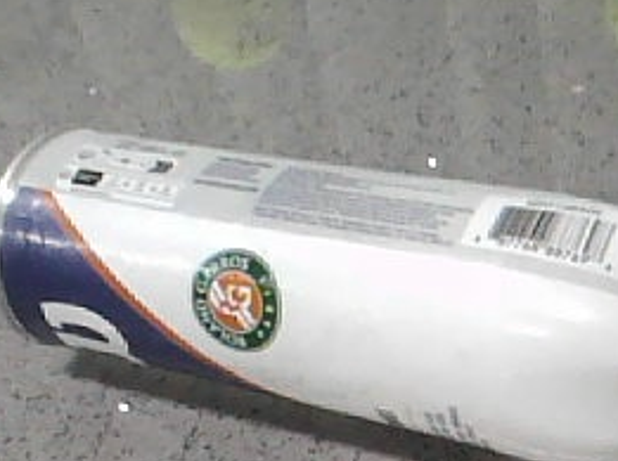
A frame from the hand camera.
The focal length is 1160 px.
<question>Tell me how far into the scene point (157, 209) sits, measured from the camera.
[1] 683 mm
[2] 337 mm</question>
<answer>[2] 337 mm</answer>
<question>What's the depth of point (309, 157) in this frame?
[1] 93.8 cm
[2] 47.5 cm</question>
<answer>[2] 47.5 cm</answer>
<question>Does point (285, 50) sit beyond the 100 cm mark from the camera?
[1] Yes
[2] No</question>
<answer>[2] No</answer>
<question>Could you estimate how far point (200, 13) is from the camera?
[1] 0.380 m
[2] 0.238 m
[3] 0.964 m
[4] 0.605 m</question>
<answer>[4] 0.605 m</answer>
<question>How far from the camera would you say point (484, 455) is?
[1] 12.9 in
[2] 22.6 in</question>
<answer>[1] 12.9 in</answer>
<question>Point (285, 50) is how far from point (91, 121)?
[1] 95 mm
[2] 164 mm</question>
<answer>[1] 95 mm</answer>
